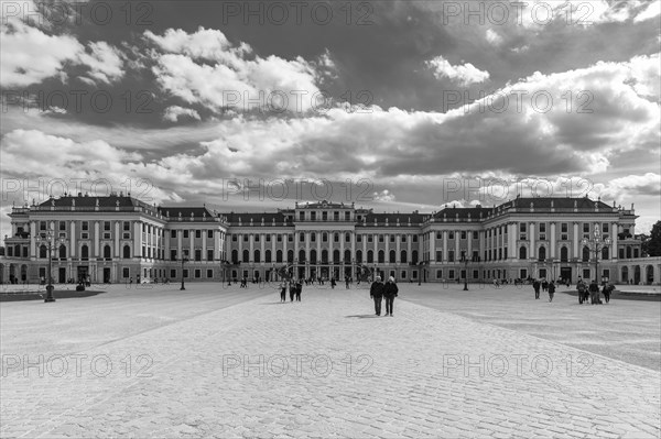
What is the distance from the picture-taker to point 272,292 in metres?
57.0

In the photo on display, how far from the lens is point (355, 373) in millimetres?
11438

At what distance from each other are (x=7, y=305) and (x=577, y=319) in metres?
28.8

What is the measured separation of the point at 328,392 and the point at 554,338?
10200 mm

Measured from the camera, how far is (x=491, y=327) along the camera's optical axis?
20500mm

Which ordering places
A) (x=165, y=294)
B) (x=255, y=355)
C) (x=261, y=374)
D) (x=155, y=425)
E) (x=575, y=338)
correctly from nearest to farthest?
(x=155, y=425) < (x=261, y=374) < (x=255, y=355) < (x=575, y=338) < (x=165, y=294)

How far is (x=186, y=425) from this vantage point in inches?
311

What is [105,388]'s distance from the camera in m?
10.1

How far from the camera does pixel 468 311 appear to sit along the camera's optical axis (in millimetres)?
28969

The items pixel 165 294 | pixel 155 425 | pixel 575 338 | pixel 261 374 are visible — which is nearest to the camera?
pixel 155 425

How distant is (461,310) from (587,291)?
12558 mm

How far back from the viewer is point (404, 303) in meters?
37.3

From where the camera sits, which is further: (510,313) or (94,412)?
(510,313)

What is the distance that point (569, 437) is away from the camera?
7395mm

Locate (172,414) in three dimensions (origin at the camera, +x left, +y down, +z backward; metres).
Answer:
(2.13, 2.62, -8.45)

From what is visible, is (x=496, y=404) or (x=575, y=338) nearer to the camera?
(x=496, y=404)

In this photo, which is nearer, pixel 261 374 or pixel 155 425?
pixel 155 425

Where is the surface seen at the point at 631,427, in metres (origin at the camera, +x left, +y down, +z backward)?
(-3.78, 2.61, -7.87)

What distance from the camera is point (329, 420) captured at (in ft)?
26.6

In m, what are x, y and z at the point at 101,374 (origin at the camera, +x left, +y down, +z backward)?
(4.13, 2.81, -11.34)

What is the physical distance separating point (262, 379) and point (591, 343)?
967cm

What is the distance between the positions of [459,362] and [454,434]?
5409 millimetres

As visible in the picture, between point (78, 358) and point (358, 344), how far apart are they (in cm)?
647
